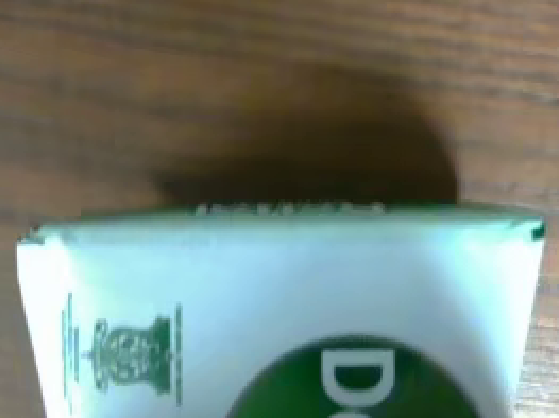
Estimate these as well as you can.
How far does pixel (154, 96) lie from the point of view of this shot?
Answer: 9.8 centimeters
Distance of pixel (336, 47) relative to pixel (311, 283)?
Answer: 4.4 centimeters
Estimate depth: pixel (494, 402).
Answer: 6.7 centimeters
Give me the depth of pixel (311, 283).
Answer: 6.4 centimeters
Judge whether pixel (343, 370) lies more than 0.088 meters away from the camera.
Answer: no
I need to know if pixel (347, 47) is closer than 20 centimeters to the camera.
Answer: yes
